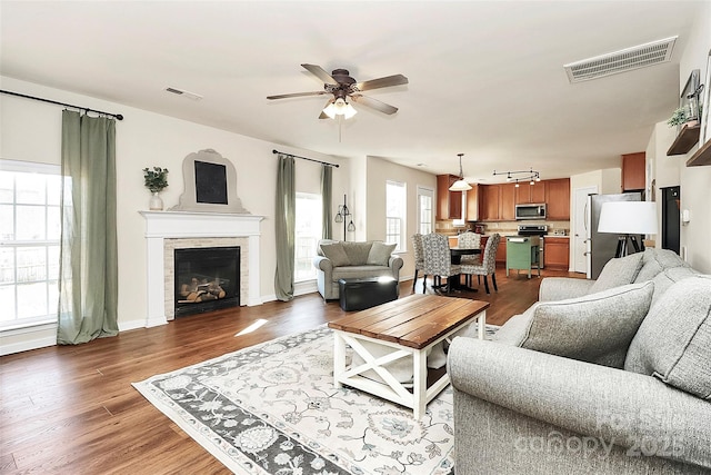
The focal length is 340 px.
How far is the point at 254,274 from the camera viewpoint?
5.09 meters

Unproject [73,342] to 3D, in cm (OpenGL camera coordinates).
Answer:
(-279, -104, -334)

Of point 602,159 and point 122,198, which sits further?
point 602,159

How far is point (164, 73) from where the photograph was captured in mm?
2998

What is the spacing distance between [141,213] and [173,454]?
3.08m

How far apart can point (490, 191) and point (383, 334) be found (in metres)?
9.33

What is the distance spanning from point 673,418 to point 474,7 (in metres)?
2.23

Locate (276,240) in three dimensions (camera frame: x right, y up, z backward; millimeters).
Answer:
(-1270, -53, -5379)

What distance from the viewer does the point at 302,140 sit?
208 inches

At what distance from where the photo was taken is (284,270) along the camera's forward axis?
537 cm

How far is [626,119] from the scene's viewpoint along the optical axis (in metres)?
4.15

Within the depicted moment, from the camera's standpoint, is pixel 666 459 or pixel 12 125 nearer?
pixel 666 459

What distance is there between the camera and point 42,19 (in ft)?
7.27

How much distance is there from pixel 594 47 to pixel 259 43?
8.25ft

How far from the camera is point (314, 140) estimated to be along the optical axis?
528 centimetres

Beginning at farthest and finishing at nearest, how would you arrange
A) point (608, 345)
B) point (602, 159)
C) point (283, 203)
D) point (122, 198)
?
1. point (602, 159)
2. point (283, 203)
3. point (122, 198)
4. point (608, 345)

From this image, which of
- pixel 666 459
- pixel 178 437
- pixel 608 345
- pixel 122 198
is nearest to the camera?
pixel 666 459

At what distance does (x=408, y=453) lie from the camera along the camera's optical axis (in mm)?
1724

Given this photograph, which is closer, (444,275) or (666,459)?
(666,459)

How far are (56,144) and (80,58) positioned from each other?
1.11 metres

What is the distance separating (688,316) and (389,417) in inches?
61.2

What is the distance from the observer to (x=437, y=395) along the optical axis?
225 cm

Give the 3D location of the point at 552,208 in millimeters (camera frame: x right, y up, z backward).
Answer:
(5391, 790, -9195)
